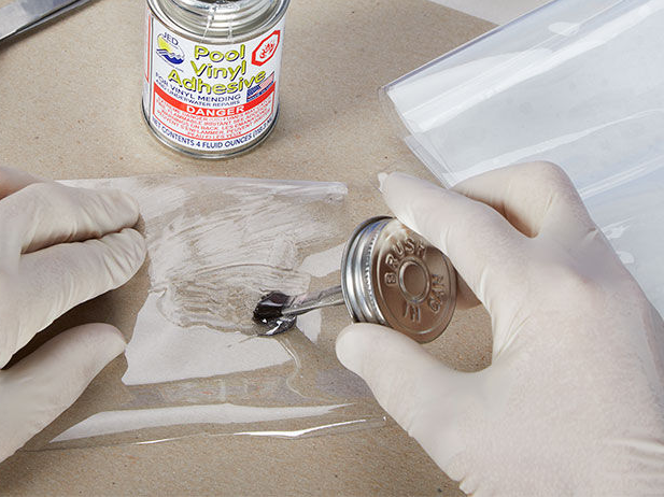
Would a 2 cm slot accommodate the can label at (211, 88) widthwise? No
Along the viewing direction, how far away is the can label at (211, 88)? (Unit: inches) 19.9
